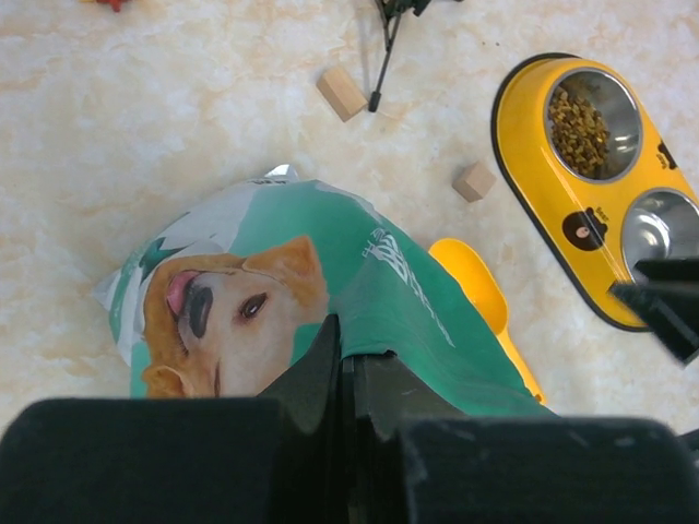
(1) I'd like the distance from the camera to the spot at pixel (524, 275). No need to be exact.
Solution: about 22 in
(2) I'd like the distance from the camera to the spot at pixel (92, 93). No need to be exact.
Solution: about 18 in
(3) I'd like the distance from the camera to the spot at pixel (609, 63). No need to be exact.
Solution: about 24 in
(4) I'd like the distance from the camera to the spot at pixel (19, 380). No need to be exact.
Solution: about 16 in
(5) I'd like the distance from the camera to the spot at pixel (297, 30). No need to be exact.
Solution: about 20 in
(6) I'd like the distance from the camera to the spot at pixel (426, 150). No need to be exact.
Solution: about 21 in
